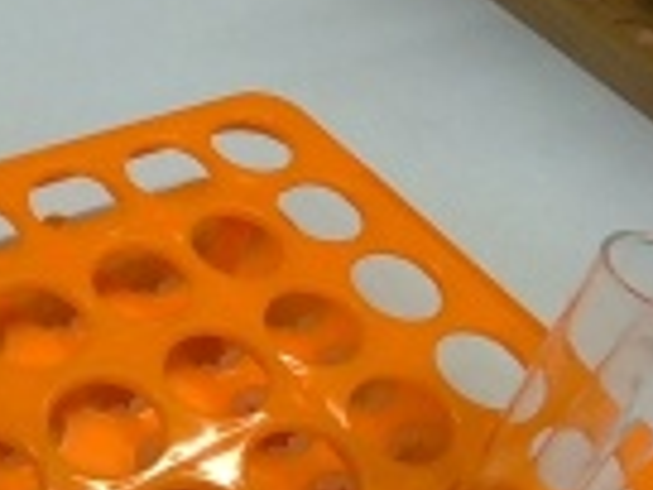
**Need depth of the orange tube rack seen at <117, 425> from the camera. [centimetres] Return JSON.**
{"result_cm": 17.1}

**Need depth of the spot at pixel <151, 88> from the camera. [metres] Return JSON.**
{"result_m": 0.306}

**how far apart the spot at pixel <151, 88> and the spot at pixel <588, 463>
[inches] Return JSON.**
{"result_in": 7.5}

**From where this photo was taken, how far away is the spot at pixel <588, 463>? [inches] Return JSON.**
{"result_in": 6.2}

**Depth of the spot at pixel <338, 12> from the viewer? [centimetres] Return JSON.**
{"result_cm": 37.0}

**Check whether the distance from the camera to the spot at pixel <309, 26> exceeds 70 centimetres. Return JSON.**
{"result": false}

